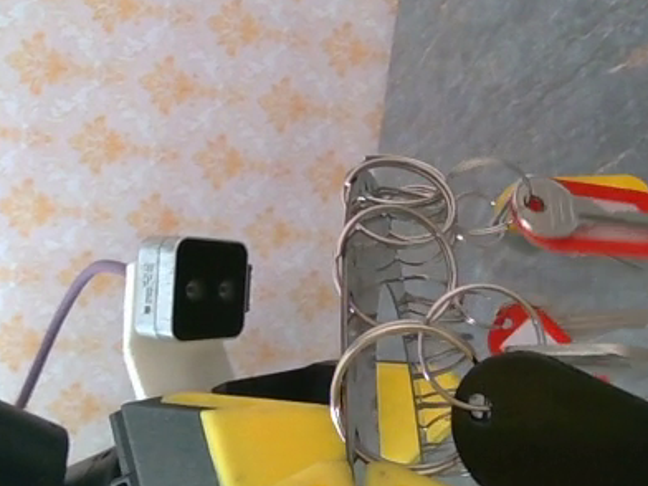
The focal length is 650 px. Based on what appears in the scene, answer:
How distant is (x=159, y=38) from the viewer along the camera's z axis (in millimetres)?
682

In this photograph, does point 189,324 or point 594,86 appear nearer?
point 189,324

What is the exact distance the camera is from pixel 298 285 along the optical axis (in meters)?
0.76

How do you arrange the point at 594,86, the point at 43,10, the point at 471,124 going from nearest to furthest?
1. the point at 594,86
2. the point at 471,124
3. the point at 43,10

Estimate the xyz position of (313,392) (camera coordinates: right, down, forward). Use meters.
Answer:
(-0.005, 0.067, 0.289)

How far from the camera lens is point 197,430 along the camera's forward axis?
0.591 ft

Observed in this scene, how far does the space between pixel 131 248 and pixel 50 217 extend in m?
0.09

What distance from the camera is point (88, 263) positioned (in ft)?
2.28

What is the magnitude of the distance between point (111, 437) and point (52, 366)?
0.337 feet

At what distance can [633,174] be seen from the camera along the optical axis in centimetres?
31.6

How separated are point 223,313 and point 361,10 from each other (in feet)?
1.79

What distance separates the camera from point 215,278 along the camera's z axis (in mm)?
274

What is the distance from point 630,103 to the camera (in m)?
0.32

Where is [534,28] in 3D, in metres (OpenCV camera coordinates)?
(0.138, -0.140, 0.416)

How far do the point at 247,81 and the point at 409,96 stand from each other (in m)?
0.19

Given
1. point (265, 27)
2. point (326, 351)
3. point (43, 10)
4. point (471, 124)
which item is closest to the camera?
point (471, 124)

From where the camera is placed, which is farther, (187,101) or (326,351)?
(326,351)

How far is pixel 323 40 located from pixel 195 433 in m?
0.61

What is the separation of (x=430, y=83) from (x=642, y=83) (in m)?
0.27

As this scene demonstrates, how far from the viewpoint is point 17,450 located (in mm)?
266

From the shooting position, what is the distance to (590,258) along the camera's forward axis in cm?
34.2

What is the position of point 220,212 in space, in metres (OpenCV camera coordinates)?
(-0.113, -0.033, 0.723)

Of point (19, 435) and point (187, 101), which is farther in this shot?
point (187, 101)
